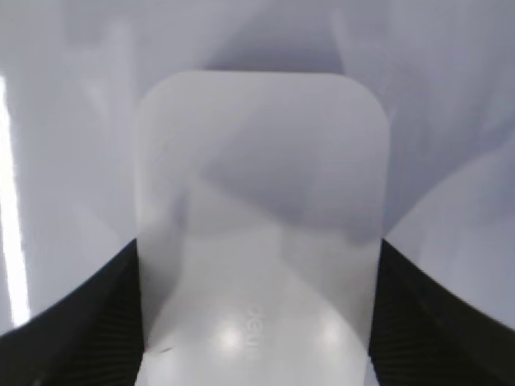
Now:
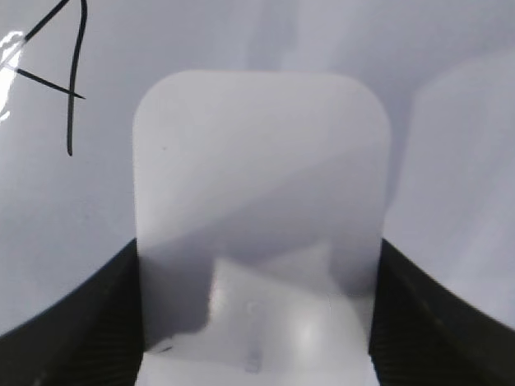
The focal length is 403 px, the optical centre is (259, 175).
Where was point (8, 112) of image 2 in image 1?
out of view
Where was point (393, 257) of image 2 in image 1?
on the gripper
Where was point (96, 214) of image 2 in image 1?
out of view
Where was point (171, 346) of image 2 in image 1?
moved
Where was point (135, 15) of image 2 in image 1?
out of view
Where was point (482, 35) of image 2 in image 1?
[120, 25]
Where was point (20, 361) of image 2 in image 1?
on the gripper
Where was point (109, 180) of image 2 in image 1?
out of view
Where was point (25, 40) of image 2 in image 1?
out of view
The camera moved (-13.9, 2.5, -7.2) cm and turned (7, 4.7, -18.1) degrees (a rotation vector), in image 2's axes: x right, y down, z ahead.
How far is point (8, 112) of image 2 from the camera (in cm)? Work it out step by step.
In image 1: out of view, so can't triangulate
Depth by eye: about 20.5 cm
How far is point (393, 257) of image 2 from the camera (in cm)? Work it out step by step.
In image 1: it moves with the camera, so can't triangulate
Depth by eye: about 10.2 cm
